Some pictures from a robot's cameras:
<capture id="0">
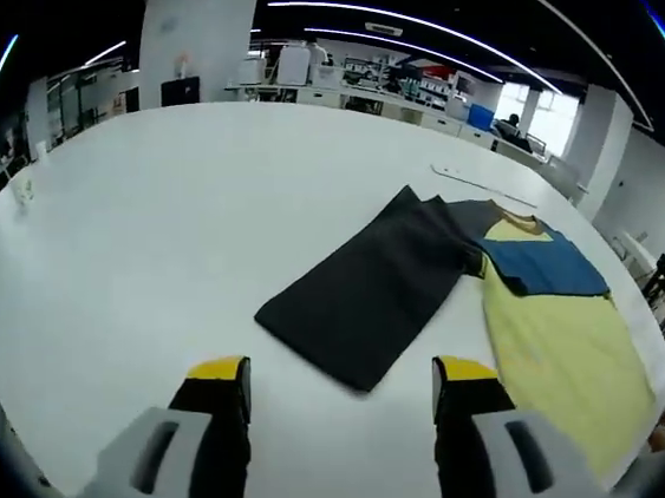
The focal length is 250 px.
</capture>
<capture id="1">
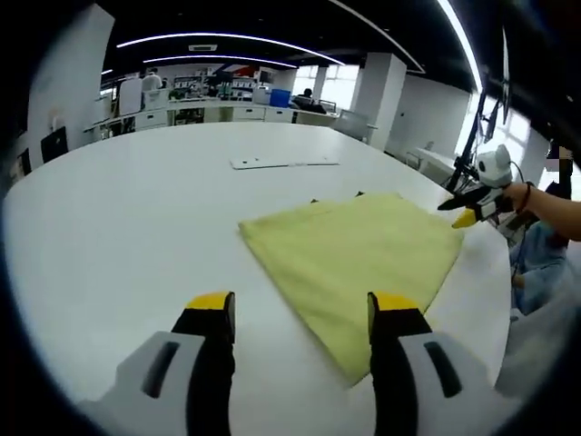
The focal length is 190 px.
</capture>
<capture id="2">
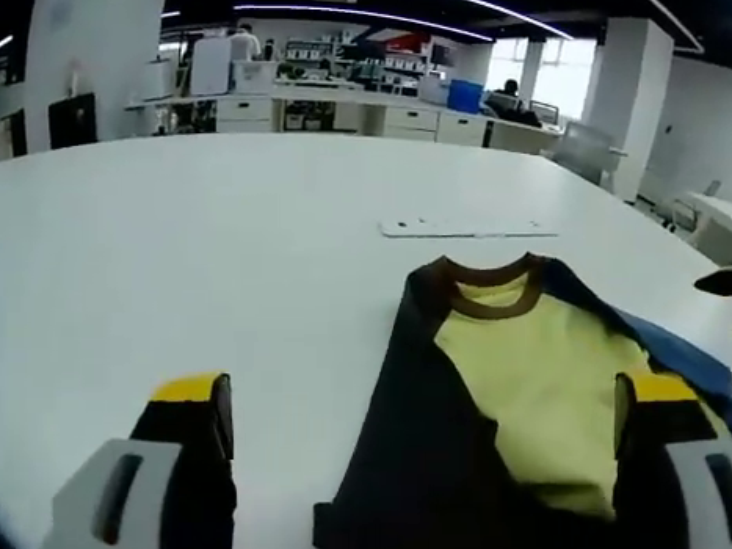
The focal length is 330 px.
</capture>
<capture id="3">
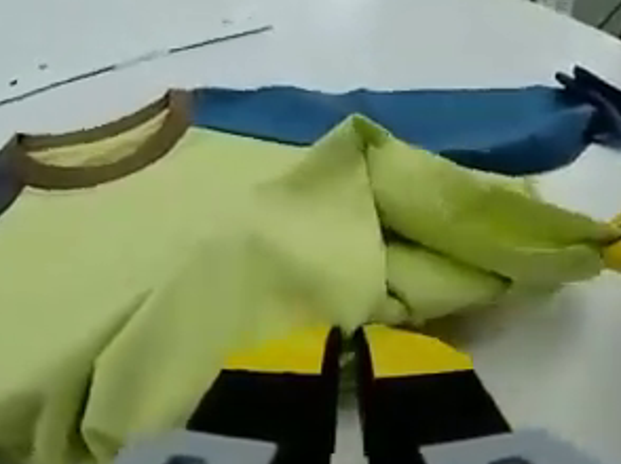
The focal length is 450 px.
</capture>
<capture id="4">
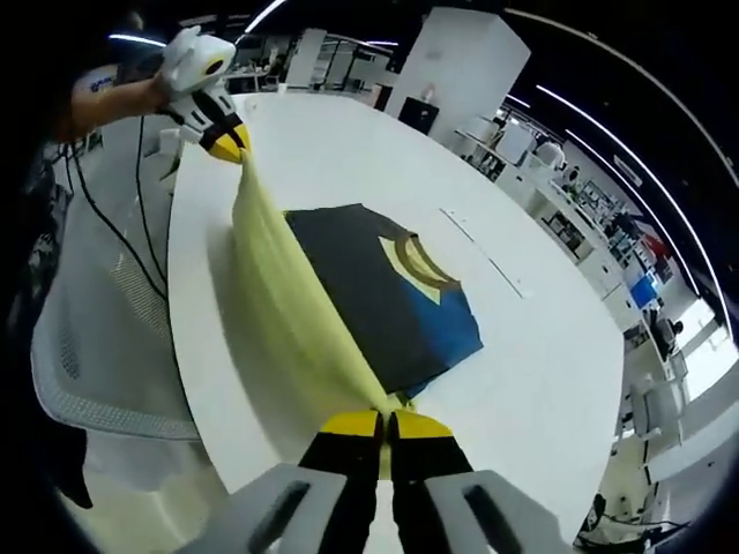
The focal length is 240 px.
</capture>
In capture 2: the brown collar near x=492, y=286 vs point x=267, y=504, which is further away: the brown collar near x=492, y=286
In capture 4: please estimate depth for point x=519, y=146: around 174.4 cm
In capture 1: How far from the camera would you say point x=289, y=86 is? around 603.2 cm
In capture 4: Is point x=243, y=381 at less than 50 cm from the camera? yes
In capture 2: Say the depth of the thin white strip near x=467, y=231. around 44.0 cm
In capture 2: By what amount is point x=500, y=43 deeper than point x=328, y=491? around 503.4 cm
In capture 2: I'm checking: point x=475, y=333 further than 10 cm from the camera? yes
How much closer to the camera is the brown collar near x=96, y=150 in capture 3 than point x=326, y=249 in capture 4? 8.6 cm
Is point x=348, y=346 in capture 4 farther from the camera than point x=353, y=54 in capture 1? no
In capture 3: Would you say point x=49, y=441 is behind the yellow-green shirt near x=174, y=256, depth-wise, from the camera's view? no
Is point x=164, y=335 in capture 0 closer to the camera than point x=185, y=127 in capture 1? yes
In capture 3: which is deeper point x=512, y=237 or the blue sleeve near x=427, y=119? the blue sleeve near x=427, y=119
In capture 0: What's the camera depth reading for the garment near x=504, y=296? around 18.8 cm
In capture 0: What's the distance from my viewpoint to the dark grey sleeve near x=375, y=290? around 18.1 cm
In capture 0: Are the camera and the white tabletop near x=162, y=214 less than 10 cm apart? no
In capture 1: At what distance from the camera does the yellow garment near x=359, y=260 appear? around 20.8 cm
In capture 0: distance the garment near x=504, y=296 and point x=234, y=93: around 272.7 cm
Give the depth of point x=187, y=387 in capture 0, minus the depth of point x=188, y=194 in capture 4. -24.8 cm
